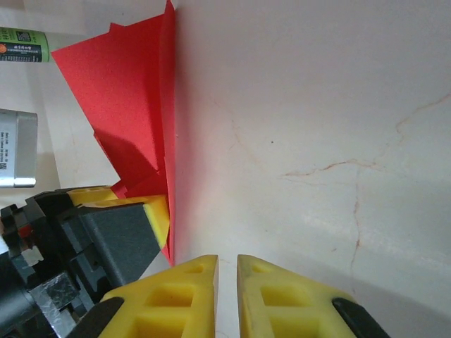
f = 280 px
**Question:** The paper at (118, 73), relative to the gripper: left side or right side? Format: JSON
**Answer:** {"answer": "left"}

**Question:** In the wrist camera, up or down from the end effector centerline, how far is the paper at (118, 73) in centimeters? Format: JSON Positive means down.
**Answer:** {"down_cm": -4.6}

**Question:** What's the approach distance from the fingertips to the paper at (118, 73) in centimeters? Format: JSON
**Answer:** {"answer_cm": 12.6}

